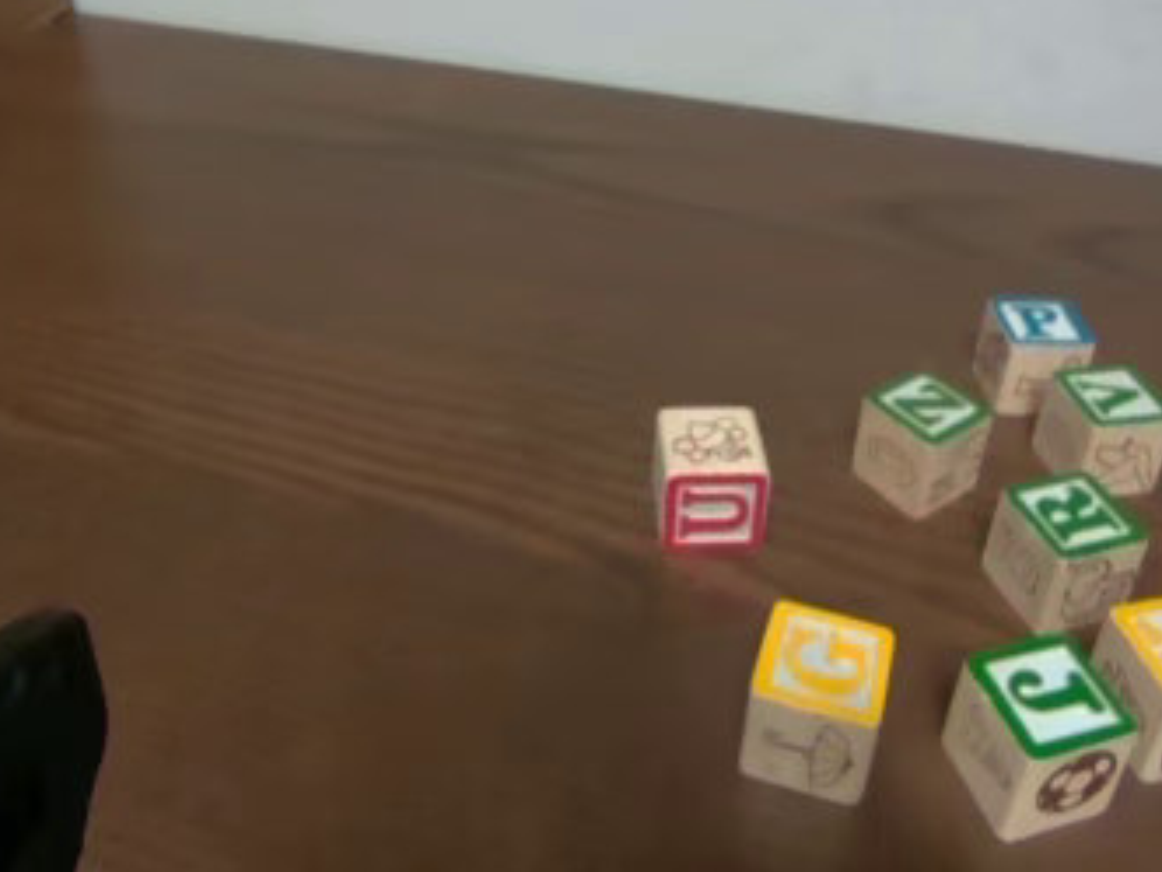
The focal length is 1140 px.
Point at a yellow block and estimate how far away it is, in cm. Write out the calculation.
Location: (824, 656)
Opposite edges: (764, 646), (885, 679)
Apparent size = sqrt((885 - 764)^2 + (679 - 646)^2) = 125 px
True size: about 2.9 cm
Depth = focal length * true size / apparent size = 1140 * 2.9 / 125 = 26.4 cm
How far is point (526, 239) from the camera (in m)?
0.49
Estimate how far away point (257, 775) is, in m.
0.27
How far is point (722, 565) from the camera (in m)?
0.33
